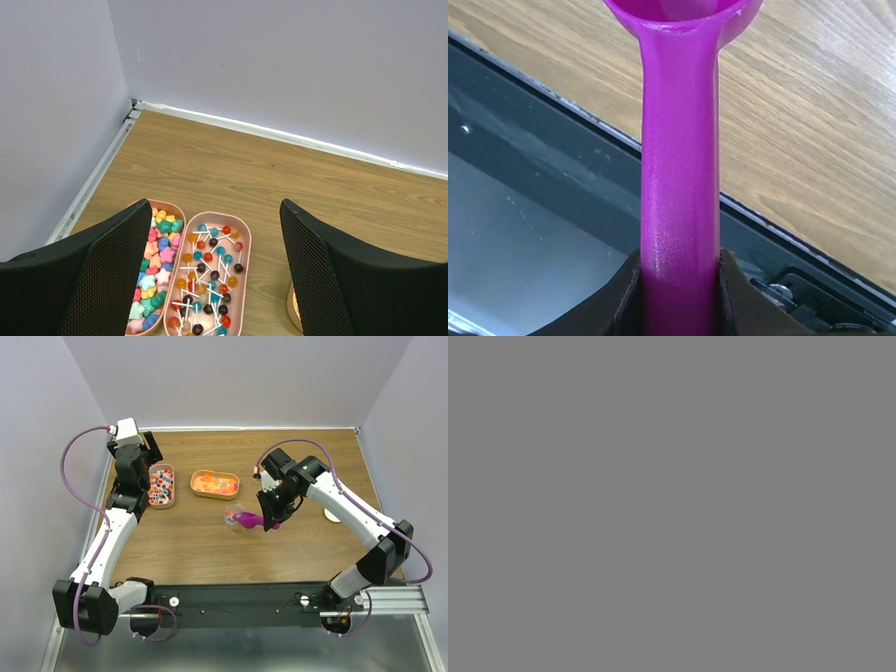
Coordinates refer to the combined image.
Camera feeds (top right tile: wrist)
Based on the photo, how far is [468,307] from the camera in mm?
673

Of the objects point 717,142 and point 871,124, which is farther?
point 871,124

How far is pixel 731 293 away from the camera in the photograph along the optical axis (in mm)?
100

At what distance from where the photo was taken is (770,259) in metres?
0.383

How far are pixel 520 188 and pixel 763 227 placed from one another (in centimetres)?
25.1

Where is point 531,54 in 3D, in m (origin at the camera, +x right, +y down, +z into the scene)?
(-0.109, -0.088, 0.347)

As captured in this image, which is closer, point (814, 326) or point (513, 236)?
point (814, 326)

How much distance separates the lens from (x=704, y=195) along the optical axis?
120 millimetres

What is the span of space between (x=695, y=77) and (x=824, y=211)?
243mm

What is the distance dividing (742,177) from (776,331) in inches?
10.59

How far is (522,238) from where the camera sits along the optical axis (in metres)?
0.501

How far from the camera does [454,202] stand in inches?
19.92

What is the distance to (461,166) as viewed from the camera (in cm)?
46.0

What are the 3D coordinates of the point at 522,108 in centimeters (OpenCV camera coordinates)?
(-13.0, -5.1, 38.6)

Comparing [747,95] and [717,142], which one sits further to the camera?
[747,95]

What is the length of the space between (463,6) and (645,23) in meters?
0.273

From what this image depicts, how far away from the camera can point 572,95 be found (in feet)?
1.169
